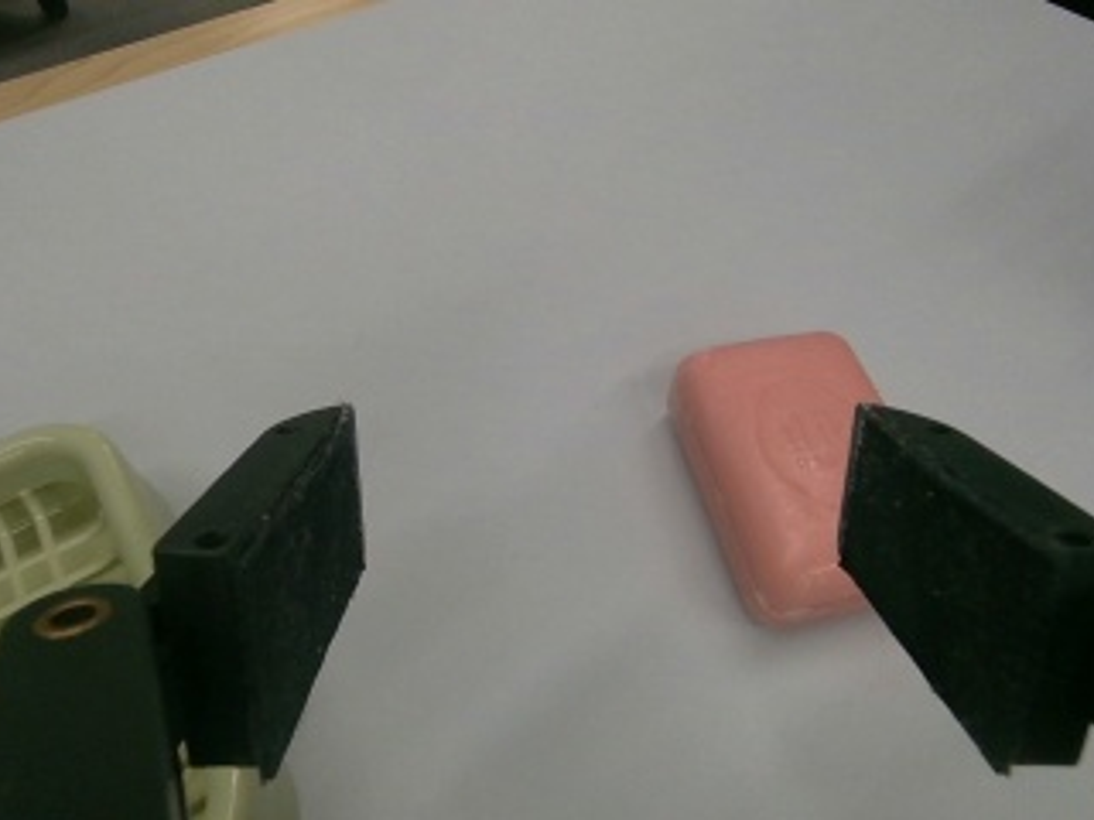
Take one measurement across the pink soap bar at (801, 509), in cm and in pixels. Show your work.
Physical span ≈ 7.4 cm
Edges: (760, 344), (827, 613)
Span in the image = √((827 - 760)² + (613 - 344)²) = 277 px
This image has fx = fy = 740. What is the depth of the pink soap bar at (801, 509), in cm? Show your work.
Depth = focal length × physical span / span in the image = 740 × 7.4 / 277 = 19.8 cm
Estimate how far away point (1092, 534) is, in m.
0.067
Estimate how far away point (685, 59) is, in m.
0.346
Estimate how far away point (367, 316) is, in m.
0.249
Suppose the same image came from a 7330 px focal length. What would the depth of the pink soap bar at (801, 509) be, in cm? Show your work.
Depth = focal length × physical span / span in the image = 7330 × 7.4 / 277 = 195.8 cm
